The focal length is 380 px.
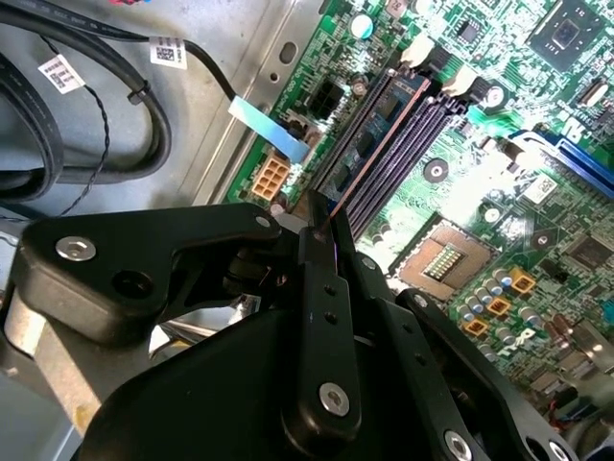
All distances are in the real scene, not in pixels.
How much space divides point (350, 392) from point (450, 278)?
157 mm

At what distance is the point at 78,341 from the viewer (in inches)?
2.60

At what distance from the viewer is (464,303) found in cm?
21.9

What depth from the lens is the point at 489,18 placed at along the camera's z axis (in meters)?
0.15

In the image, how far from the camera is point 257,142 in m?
0.17

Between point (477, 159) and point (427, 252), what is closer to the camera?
point (477, 159)

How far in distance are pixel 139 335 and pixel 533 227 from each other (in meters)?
0.20

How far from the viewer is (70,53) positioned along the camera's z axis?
15.5cm

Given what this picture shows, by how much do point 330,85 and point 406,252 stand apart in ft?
0.32

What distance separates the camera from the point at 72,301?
0.07 metres

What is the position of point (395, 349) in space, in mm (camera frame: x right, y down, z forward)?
(20, 27, 85)

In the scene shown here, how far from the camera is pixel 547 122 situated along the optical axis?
16.9cm

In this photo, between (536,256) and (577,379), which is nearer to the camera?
(536,256)

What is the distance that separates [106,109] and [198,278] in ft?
0.39

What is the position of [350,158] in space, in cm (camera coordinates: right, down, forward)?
(2.0, -3.2, 17.0)

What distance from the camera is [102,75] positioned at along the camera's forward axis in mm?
165

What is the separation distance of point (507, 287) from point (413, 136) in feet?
0.36

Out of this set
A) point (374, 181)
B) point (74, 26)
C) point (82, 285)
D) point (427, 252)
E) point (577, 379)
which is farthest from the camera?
point (577, 379)

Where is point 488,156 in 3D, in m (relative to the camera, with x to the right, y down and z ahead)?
(0.085, -0.035, 0.176)

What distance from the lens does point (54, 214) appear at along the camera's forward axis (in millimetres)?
200

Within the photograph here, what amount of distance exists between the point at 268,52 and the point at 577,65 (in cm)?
13.1

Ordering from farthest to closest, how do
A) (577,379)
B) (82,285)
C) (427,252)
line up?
(577,379) > (427,252) > (82,285)
